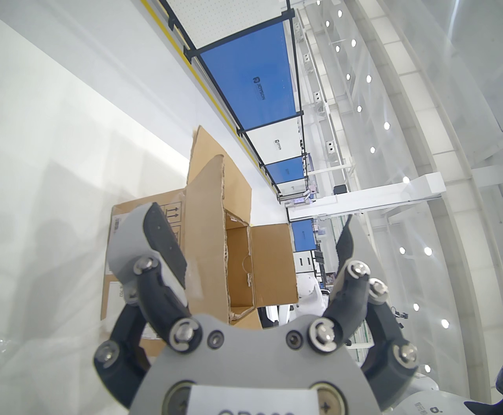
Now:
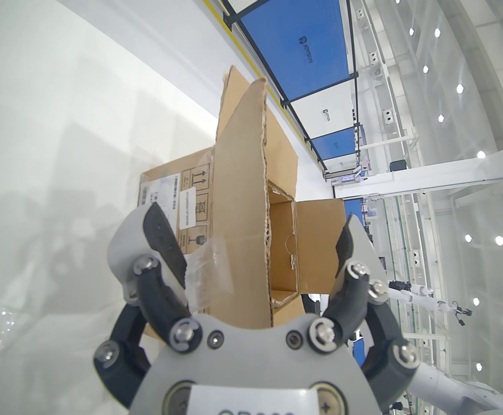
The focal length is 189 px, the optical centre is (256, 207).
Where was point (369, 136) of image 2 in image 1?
[315, 163]
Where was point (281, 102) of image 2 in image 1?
[237, 131]
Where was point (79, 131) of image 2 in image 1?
[59, 169]
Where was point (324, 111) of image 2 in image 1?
[276, 141]
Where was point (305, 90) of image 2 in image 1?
[259, 122]
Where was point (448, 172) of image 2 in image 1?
[381, 195]
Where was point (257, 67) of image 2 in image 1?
[214, 97]
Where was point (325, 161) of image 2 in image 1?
[278, 185]
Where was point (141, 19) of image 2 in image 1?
[102, 45]
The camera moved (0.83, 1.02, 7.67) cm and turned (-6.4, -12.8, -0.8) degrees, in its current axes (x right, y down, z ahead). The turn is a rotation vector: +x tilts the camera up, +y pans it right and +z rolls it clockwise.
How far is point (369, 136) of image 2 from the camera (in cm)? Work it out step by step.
Same point in image 1: (315, 163)
Lens distortion: small
With the camera's turn undone = (315, 163) rotated by (6.4, 12.8, 0.8) degrees = (370, 135)
Shift in x = 370 - 369 = 1 px, too small to triangulate
Depth by eye ≈ 624.1 cm
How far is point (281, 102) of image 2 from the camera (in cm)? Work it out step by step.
Same point in image 1: (237, 131)
Lens distortion: small
With the camera's turn undone = (237, 131) rotated by (6.4, 12.8, 0.8) degrees = (281, 105)
Shift in y = 105 - 102 = 3 px, too small to triangulate
Depth by eye ≈ 297.7 cm
